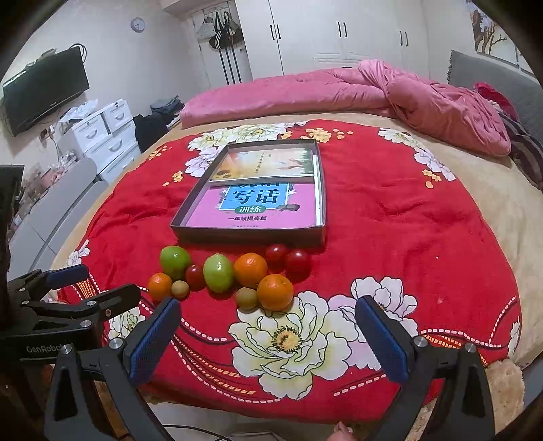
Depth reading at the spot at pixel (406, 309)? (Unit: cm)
Estimated at 18.5cm.
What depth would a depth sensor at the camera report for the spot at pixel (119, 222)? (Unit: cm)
Somewhere near 38.7cm.
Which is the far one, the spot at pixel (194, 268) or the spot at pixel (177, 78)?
the spot at pixel (177, 78)
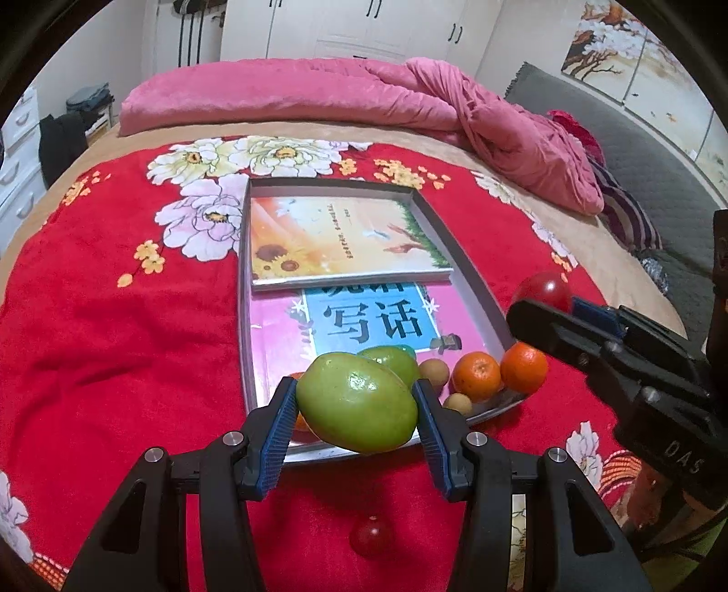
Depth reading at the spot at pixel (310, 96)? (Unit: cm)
Estimated at 50.7cm.
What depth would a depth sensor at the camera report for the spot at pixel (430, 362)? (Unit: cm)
Somewhere near 20.5cm.
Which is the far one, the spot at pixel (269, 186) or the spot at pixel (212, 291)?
the spot at pixel (269, 186)
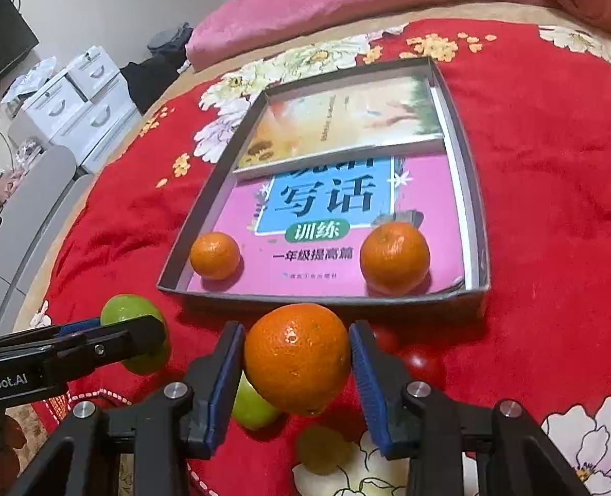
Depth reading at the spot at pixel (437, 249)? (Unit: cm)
Estimated at 19.1cm.
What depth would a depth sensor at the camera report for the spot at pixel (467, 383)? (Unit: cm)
Somewhere near 13.9cm.
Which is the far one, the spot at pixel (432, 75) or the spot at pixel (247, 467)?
the spot at pixel (432, 75)
